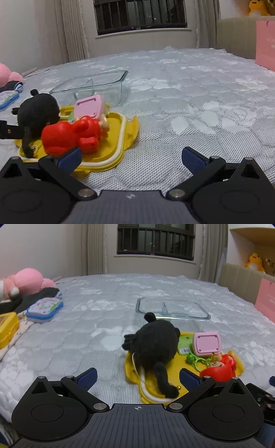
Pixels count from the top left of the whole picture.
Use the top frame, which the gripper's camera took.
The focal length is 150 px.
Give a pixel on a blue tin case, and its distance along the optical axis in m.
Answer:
[3, 99], 0.442 m

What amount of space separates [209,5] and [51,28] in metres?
2.289

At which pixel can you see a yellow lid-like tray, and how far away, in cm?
(114, 135), 23.5 cm

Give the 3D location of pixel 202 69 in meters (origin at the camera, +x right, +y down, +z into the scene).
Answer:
(0.265, -0.173, 0.577)

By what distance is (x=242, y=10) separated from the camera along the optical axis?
1.134 metres

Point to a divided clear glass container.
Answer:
[93,85]

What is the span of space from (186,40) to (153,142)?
2270 mm

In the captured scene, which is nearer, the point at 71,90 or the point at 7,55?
the point at 71,90

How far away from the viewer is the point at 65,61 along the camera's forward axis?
6.876ft

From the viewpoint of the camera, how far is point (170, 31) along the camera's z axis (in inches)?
80.04

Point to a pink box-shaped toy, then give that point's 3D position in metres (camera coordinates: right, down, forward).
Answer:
[89, 106], at (-0.078, -0.009, 0.246)

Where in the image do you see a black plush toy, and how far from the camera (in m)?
(37, 110), 0.224 m

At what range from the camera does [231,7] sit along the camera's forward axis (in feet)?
3.752

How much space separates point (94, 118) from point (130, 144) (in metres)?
0.073

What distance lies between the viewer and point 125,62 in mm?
873

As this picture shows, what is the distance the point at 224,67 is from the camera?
59.1cm

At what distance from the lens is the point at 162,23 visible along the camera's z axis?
2063 millimetres

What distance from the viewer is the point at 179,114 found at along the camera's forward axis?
0.899 ft

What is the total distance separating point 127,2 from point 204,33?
49.12 inches

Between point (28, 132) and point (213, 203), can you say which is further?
point (28, 132)

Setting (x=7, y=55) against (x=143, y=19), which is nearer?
(x=7, y=55)

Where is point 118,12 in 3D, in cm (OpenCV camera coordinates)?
(-27.2, -149.9, 198.1)
